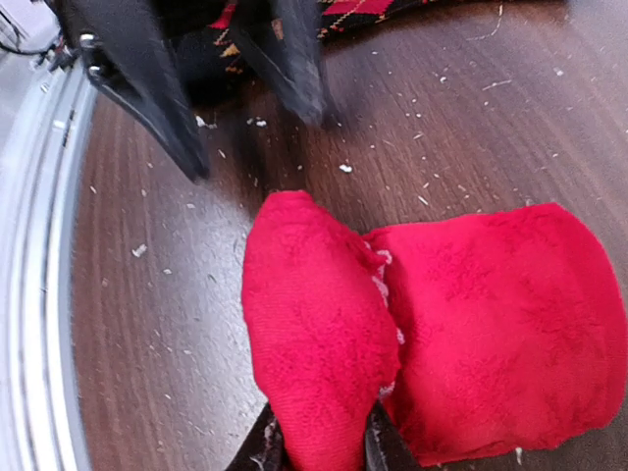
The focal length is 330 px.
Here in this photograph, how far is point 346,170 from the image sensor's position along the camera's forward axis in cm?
13.4

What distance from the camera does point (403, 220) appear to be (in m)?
0.121

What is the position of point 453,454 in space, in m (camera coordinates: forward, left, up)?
(0.077, -0.040, -0.065)

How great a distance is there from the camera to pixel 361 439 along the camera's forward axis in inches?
2.62

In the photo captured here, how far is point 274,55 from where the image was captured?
0.127m

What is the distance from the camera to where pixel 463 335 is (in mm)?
88

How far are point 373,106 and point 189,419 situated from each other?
154mm

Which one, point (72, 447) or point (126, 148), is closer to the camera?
point (72, 447)

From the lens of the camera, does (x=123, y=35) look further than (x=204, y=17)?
No

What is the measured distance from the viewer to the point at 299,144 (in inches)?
5.64

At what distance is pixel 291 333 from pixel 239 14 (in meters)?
0.137

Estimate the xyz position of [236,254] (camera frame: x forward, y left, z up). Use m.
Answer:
(0.130, 0.032, -0.008)

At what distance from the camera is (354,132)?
0.140 metres

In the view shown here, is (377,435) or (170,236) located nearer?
(377,435)

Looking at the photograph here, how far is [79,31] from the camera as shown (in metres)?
0.079

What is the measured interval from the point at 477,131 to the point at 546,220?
0.051 meters

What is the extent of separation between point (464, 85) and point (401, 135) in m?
0.045

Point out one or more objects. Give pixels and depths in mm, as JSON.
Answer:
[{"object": "black argyle sock", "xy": [343, 15], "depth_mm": 159}]
